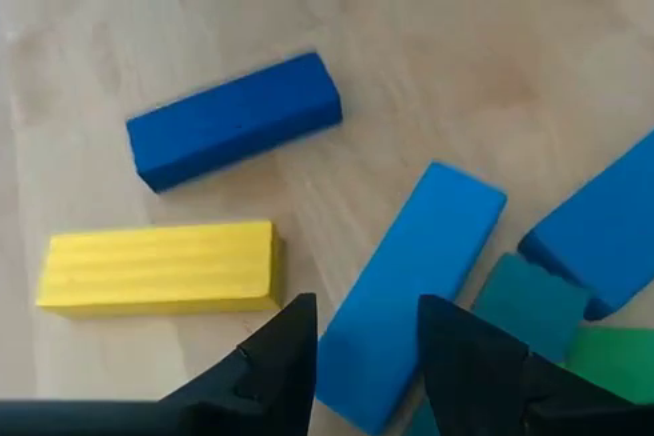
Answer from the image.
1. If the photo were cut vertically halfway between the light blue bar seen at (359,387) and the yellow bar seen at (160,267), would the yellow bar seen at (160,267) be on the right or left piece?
left
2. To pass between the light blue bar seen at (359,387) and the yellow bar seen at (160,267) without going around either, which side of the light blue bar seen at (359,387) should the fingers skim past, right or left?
left
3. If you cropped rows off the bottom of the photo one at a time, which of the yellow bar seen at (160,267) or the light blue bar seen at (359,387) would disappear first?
the light blue bar
